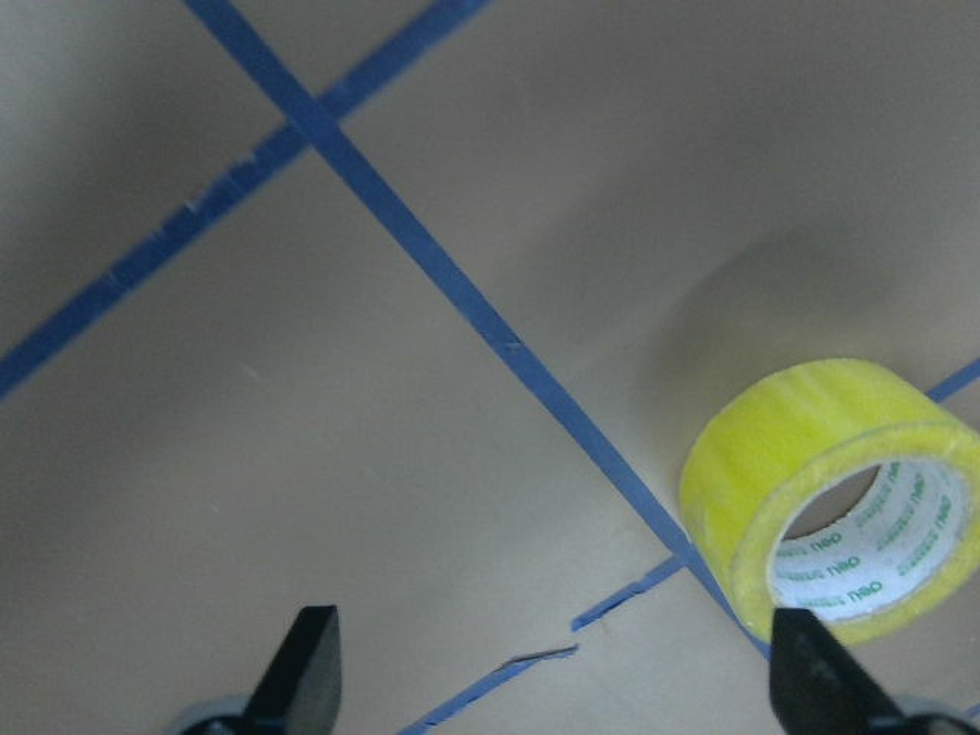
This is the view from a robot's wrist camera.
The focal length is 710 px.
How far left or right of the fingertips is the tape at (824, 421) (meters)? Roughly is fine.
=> 0.10 m to the right, roughly.
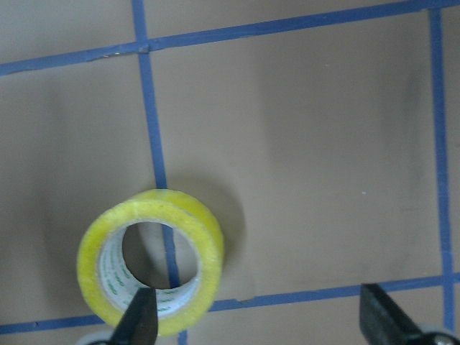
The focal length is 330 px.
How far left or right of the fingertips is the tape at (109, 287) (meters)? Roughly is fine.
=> 0.11 m to the left, roughly.
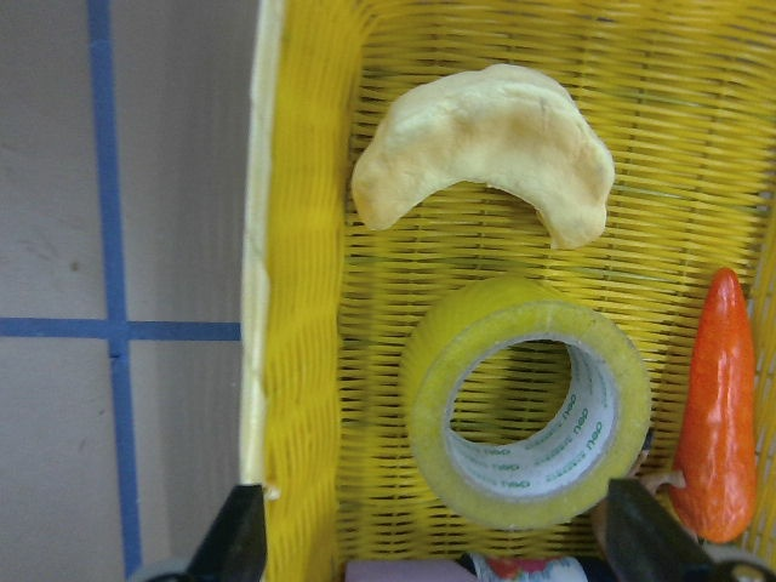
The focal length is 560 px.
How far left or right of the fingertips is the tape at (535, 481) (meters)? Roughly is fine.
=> 0.06 m to the right, roughly.
